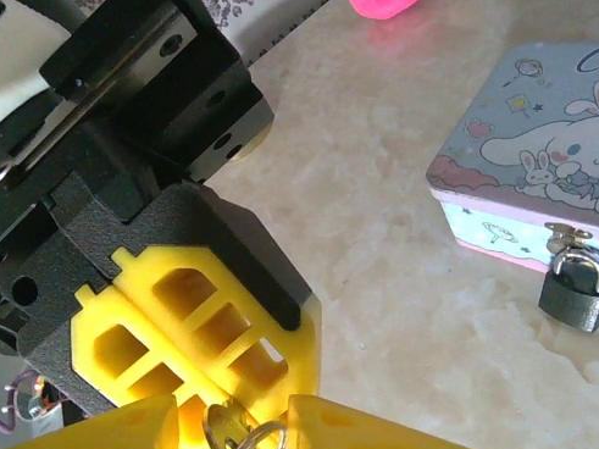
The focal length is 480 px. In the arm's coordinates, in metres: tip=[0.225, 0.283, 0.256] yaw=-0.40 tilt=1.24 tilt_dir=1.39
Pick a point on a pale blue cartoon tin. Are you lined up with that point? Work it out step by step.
Pale blue cartoon tin: at (523, 143)
Going straight down, the gripper lands at: (266, 430)
Error right in the image ≈ 0.101 m
Error up in the image ≈ 0.193 m
Image right, in the arm's axes = (cos(yaw), sin(yaw)) = (cos(-0.40), sin(-0.40)) = (0.921, -0.389)
Image up, in the arm's axes = (-sin(yaw), cos(yaw)) = (0.389, 0.921)
Move = error right × image right + error up × image up = 0.101 × (0.921, -0.389) + 0.193 × (0.389, 0.921) = (0.168, 0.138) m
New position = tip + move = (0.225, 0.283) + (0.168, 0.138) = (0.393, 0.421) m
Length of the move = √(0.168² + 0.138²) = 0.217 m
Lined up (within 0.02 m)? 0.217 ≥ 0.02, so no
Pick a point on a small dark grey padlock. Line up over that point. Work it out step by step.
Small dark grey padlock: at (576, 287)
Going straight down, the gripper lands at: (266, 430)
Error right in the image ≈ 0.094 m
Error up in the image ≈ 0.119 m
Image right, in the arm's axes = (cos(yaw), sin(yaw)) = (cos(-0.40), sin(-0.40)) = (0.921, -0.389)
Image up, in the arm's axes = (-sin(yaw), cos(yaw)) = (0.389, 0.921)
Move = error right × image right + error up × image up = 0.094 × (0.921, -0.389) + 0.119 × (0.389, 0.921) = (0.133, 0.073) m
New position = tip + move = (0.225, 0.283) + (0.133, 0.073) = (0.358, 0.356) m
Length of the move = √(0.133² + 0.073²) = 0.152 m
Lined up to begin with (within 0.02 m)? 0.152 ≥ 0.02, so no
